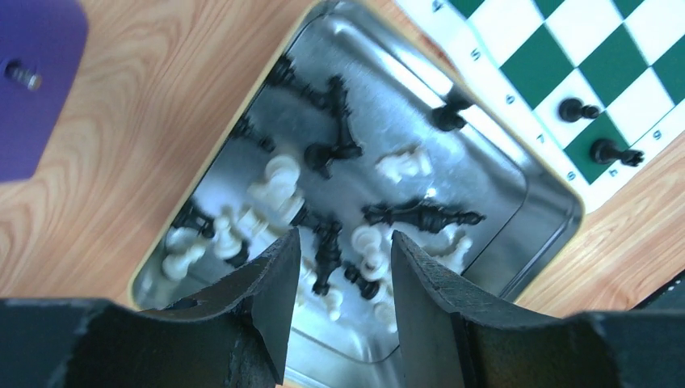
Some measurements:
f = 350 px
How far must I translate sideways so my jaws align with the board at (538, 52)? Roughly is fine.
Close to 0.12 meters right.

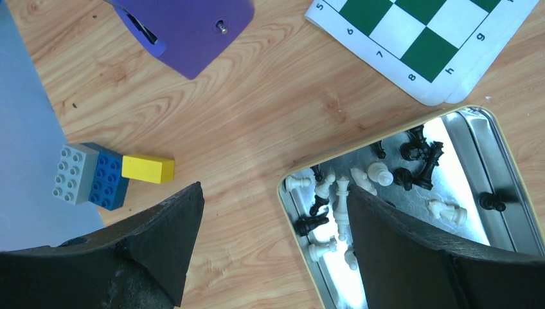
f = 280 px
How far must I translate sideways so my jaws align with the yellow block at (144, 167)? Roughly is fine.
Close to 0.15 meters left.

